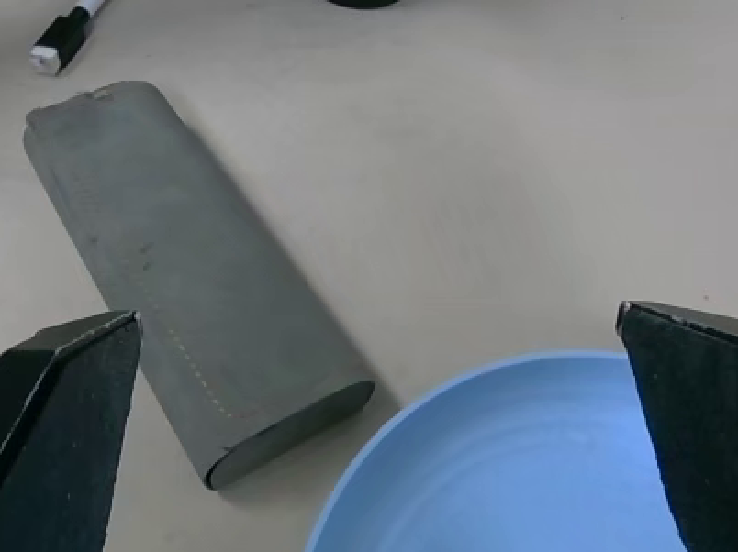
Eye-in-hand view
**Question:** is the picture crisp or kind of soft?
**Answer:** it's kind of soft, with fine details a bit smeared.

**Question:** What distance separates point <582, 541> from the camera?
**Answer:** About 21.8cm.

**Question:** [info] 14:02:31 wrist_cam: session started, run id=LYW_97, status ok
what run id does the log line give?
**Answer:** LYW_97

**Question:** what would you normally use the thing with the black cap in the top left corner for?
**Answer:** it looks like a marker, which is used for writing or drawing.

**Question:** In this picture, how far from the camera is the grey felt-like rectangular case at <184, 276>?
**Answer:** About 23.1cm.

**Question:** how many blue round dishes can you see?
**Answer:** there's just one, and it's partly cut off by the bottom of the photo.

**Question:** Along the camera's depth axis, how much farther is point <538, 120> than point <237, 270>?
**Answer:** About 9.0cm.

